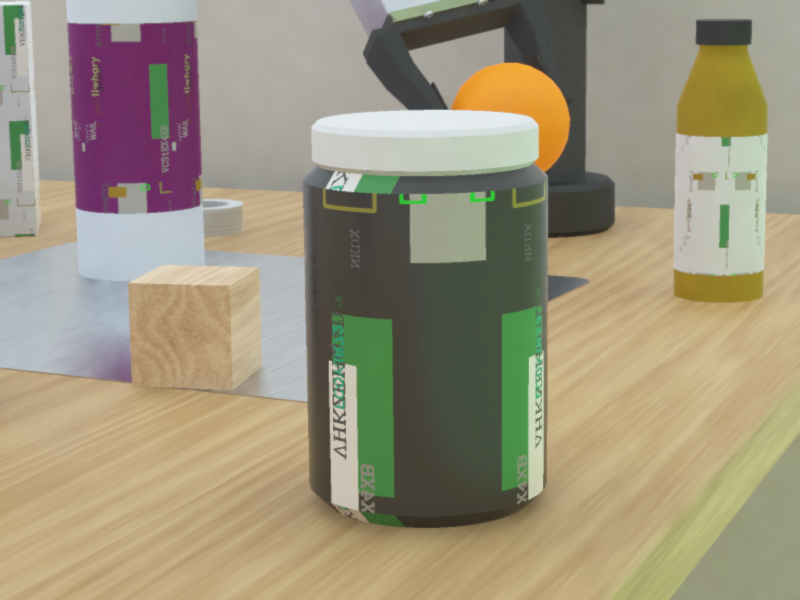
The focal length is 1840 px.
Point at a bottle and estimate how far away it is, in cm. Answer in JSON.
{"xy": [720, 170], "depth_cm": 98.6}
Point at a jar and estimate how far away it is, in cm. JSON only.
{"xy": [426, 316], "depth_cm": 60.1}
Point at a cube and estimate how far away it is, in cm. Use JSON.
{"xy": [195, 326], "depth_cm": 81.1}
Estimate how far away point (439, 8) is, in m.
0.99
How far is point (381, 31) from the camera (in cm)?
97.3
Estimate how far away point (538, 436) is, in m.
0.63
